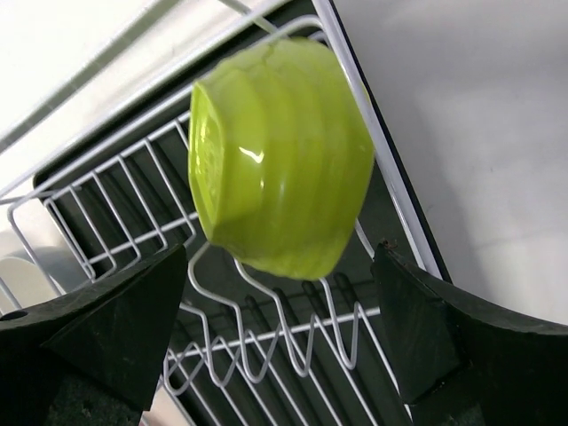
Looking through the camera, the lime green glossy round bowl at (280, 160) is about 11.6 cm away.
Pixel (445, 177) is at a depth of 24.0 cm.
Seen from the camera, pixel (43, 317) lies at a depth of 7.5 cm.
